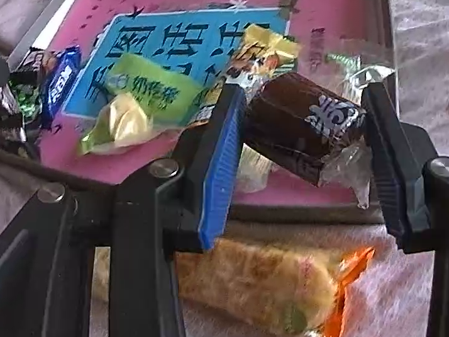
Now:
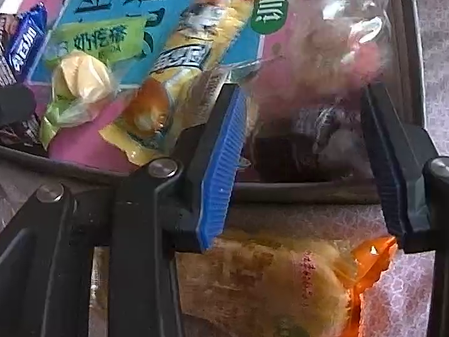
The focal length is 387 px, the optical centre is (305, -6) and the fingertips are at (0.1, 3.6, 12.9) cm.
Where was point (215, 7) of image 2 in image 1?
[248, 73]
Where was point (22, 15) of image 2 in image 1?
[59, 54]
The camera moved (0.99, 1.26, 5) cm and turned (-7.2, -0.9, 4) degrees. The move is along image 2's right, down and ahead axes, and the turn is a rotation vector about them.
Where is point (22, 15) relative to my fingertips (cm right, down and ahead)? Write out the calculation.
Match in image 1: (59, 54)
Lens distortion: too large to triangulate
Estimated depth ≈ 21.5 cm
Right of the camera ≈ -19.6 cm
Down from the camera ≈ 1.5 cm
Offset = (right, down, depth) - fingertips = (-19.6, 1.5, 21.5) - (0.1, 3.6, 12.9) = (-19.7, -2.1, 8.6) cm
Between the fingers? no
